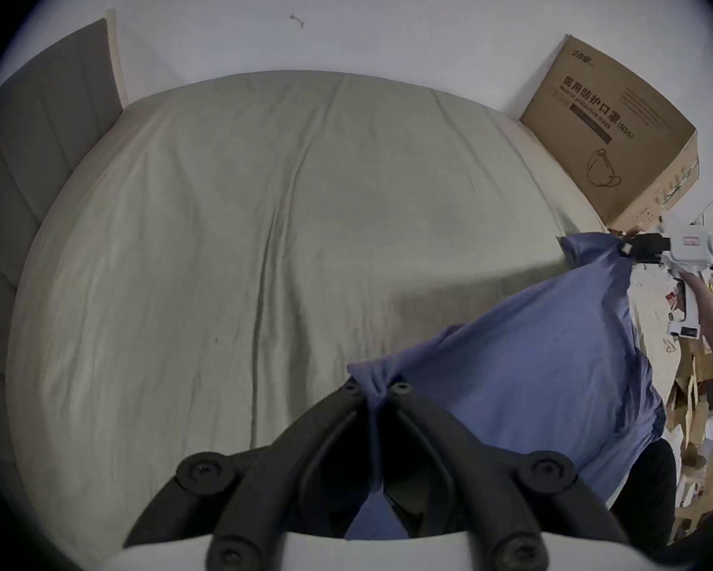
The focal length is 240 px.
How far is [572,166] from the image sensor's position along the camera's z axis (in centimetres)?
54.4

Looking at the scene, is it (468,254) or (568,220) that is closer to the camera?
(468,254)

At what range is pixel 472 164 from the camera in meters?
0.380

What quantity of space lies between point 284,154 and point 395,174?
0.162m

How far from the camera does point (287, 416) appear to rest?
0.170 metres

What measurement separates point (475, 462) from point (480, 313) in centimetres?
22.0

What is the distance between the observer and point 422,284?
0.243 metres

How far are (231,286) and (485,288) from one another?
0.271 m

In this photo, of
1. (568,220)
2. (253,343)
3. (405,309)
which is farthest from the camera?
(568,220)

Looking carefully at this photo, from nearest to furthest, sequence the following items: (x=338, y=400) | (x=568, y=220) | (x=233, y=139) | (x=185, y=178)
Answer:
(x=338, y=400) < (x=185, y=178) < (x=233, y=139) < (x=568, y=220)

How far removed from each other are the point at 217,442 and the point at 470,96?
1.093 meters

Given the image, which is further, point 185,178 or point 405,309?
point 185,178

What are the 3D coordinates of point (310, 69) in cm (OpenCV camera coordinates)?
(-15.6, -64.6, 52.7)

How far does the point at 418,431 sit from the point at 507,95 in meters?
1.113

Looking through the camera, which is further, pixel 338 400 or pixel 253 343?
pixel 253 343

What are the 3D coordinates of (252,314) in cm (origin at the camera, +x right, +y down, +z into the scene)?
(-9.2, 2.6, 20.3)

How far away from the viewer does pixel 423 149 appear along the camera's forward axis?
369 mm

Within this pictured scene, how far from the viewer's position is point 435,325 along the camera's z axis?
0.225m

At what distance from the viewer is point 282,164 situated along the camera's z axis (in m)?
0.294

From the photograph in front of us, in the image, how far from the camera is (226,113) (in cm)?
35.0

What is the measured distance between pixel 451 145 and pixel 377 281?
1.174 ft

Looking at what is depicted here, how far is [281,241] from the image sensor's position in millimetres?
240

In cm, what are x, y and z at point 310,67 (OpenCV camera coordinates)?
(-15.4, -65.2, 52.3)
